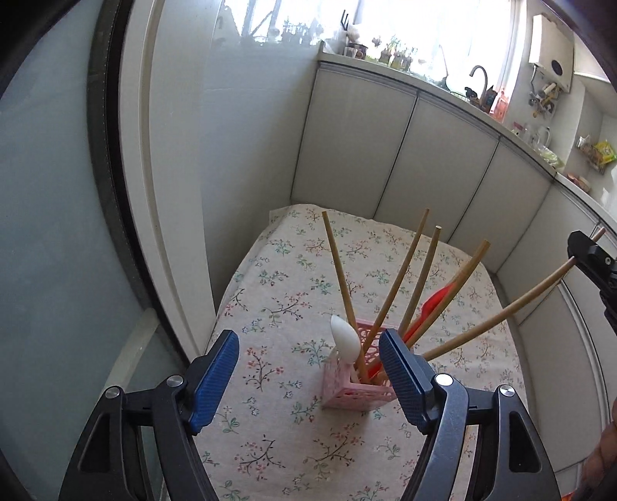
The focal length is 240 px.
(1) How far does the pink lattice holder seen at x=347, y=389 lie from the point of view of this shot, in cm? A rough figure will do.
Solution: 20
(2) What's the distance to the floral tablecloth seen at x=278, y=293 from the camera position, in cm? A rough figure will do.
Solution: 38
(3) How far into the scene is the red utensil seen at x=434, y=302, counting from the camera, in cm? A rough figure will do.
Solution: 22
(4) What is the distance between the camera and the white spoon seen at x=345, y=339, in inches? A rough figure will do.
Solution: 8
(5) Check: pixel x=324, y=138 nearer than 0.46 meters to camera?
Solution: nope
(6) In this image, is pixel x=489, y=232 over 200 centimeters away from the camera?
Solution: nope
